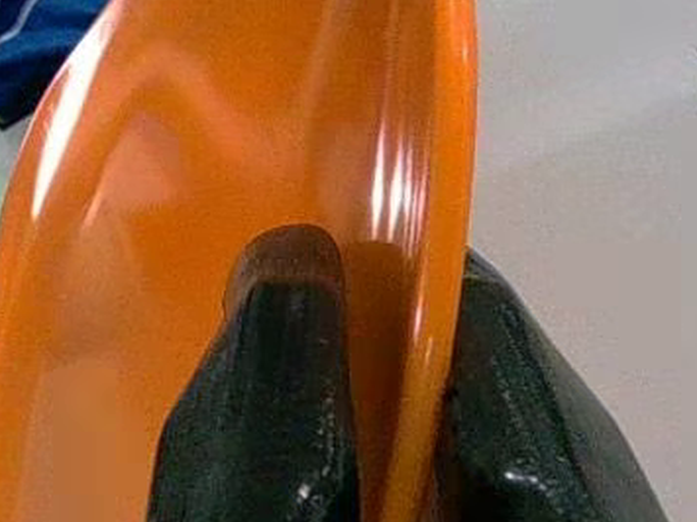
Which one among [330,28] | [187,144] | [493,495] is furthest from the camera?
[187,144]

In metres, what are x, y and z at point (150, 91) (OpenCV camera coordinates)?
(-0.050, -0.043, 0.197)

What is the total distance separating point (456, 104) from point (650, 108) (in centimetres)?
18.2

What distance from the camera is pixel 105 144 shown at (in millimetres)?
210

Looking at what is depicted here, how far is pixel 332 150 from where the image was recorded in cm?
13.1

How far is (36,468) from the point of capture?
0.198 m

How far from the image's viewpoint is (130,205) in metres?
0.199

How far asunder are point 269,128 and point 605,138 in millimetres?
119

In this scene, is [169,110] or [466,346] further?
[169,110]

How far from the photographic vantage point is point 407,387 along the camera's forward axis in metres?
0.068

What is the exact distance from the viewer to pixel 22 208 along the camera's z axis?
220mm

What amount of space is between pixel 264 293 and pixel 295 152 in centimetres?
7.2

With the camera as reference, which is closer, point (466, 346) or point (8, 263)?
point (466, 346)

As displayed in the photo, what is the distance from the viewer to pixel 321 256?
0.082 m

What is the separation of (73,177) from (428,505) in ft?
0.566

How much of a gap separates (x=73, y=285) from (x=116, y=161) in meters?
0.035

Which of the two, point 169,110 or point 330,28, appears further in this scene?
point 169,110

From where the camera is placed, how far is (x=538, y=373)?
0.067 m

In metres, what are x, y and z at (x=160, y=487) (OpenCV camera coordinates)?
(-0.015, 0.018, 0.065)

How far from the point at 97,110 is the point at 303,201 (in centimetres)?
10.2

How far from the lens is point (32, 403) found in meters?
0.207

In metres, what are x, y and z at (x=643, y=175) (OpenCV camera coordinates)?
(0.077, -0.023, 0.211)

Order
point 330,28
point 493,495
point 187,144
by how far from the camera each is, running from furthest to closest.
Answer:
point 187,144 → point 330,28 → point 493,495
